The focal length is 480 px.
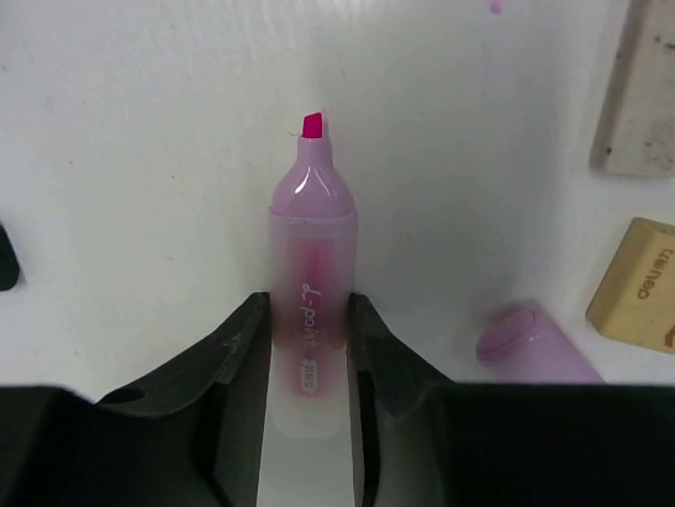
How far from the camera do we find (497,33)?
0.377 ft

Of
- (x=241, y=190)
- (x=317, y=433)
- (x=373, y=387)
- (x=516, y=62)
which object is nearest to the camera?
(x=373, y=387)

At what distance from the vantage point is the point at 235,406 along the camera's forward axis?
8.7cm

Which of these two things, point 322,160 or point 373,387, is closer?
point 373,387

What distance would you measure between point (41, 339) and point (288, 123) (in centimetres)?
12.2

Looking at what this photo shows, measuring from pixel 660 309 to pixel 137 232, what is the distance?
0.492 ft

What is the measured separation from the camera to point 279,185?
13.2cm

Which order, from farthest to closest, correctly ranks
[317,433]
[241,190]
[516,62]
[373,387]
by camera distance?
[317,433] → [241,190] → [516,62] → [373,387]

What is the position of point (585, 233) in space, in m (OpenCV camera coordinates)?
(0.068, -0.005, 0.133)

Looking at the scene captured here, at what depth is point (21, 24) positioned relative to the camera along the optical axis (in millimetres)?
126

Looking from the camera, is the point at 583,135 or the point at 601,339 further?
the point at 601,339

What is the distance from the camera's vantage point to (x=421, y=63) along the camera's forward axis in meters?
0.119

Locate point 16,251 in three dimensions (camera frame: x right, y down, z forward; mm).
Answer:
(-106, -1, 156)

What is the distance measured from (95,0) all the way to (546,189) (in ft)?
0.418

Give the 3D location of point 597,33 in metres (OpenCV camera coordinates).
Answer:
(0.061, -0.051, 0.113)

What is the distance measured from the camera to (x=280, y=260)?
0.138m

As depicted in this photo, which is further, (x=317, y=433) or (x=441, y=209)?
(x=317, y=433)

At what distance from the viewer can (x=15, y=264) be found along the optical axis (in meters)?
0.156

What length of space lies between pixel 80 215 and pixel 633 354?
0.573 ft

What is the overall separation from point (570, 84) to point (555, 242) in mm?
42

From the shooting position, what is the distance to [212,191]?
0.140 meters

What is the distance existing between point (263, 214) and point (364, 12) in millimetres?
60

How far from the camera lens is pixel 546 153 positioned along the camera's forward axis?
12.5cm
